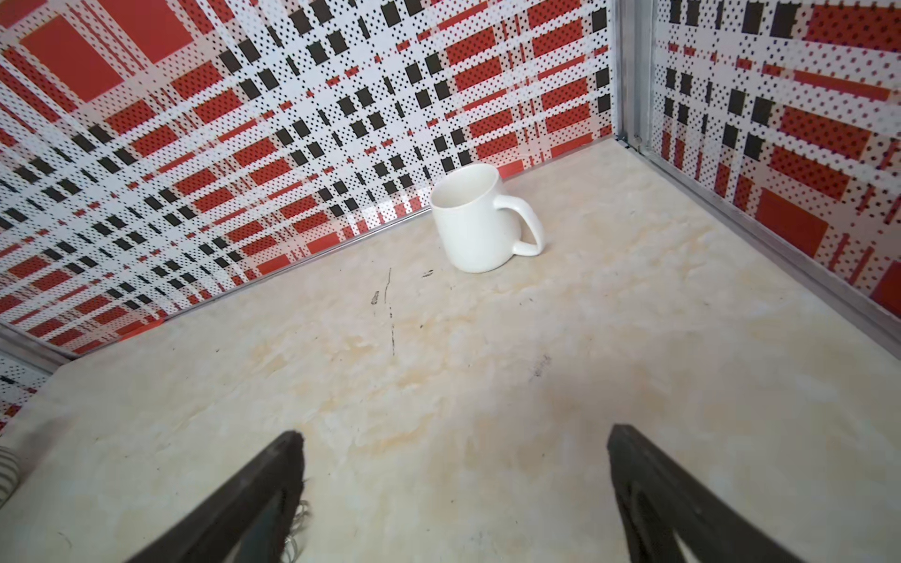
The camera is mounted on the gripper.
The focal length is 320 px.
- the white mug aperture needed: 9.7 cm
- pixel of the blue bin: Not in view
